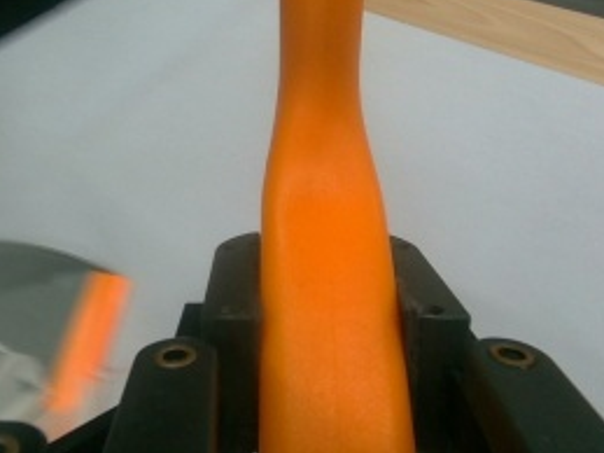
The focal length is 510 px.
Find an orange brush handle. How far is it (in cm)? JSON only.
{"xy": [339, 451], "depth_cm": 7.0}
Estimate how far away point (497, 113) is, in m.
0.274
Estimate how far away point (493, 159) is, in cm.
25.4
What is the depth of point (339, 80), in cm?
10.7
